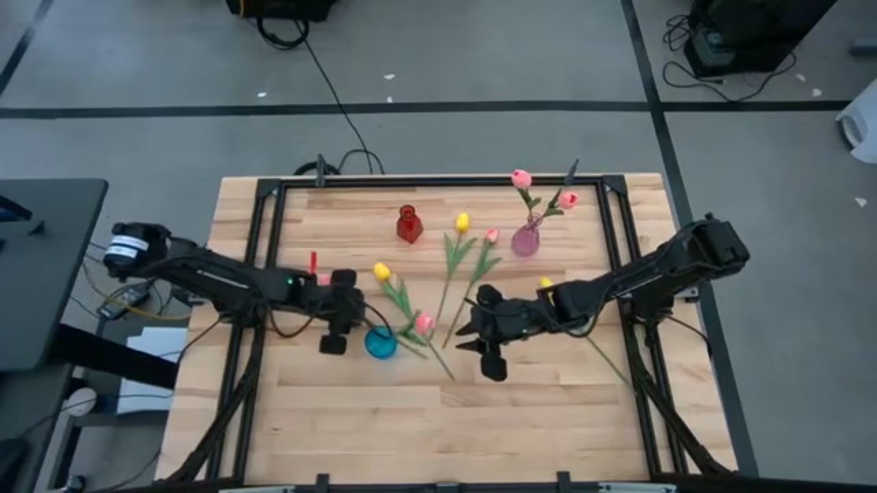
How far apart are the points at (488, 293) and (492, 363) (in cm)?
14.4
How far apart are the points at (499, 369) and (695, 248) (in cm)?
39.3
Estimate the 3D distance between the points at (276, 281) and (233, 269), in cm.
7.8
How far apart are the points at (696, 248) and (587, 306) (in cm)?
20.1
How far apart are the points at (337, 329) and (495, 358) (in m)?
0.362
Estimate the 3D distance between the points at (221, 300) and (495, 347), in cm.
54.9
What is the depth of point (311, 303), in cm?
83.6
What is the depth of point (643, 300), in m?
0.901
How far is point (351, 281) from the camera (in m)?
0.970
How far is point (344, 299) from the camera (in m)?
0.839
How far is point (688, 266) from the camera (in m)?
0.658
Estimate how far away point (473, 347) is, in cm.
85.2
